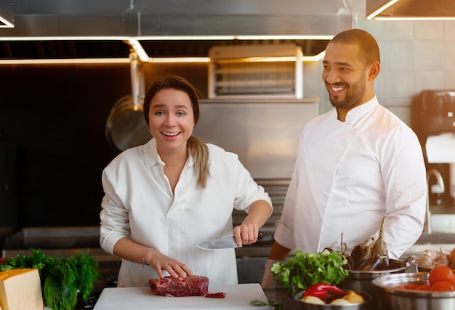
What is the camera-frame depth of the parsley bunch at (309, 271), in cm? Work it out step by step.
Edge pixels: (272, 277), (347, 261)
Actual size parallel to the image plane ≈ 21.9 cm
Size in pixels = sqrt((347 - 272)^2 + (277 - 261)^2) = 77 px
Focal length ≈ 580 px
Distance = focal length * actual size / size in pixels = 580 * 21.9 / 77 = 165.0 cm
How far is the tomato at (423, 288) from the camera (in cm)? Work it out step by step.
Edge pixels: (415, 288), (430, 288)
Actual size parallel to the image plane ≈ 3.9 cm
Size in pixels = 430 - 415 = 15 px
Distance = focal length * actual size / size in pixels = 580 * 3.9 / 15 = 150.8 cm
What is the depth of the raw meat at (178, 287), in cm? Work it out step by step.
Edge pixels: (148, 286), (208, 285)
Actual size parallel to the image plane ≈ 20.2 cm
Size in pixels = sqrt((208 - 148)^2 + (286 - 285)^2) = 60 px
Distance = focal length * actual size / size in pixels = 580 * 20.2 / 60 = 195.3 cm
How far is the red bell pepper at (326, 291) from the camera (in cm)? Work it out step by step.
Edge pixels: (307, 288), (344, 295)
Actual size parallel to the image plane ≈ 10.2 cm
Size in pixels = sqrt((344 - 307)^2 + (295 - 288)^2) = 38 px
Distance = focal length * actual size / size in pixels = 580 * 10.2 / 38 = 155.7 cm
